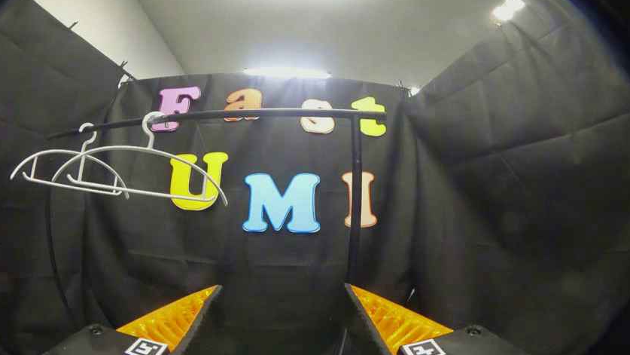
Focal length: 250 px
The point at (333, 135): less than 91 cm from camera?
no

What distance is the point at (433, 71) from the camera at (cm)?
around 266.3 cm

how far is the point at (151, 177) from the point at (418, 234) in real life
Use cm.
around 131.0 cm

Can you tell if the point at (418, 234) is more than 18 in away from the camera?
yes

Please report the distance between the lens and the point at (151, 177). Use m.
around 0.989 m

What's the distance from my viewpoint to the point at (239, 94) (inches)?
around 49.1 in

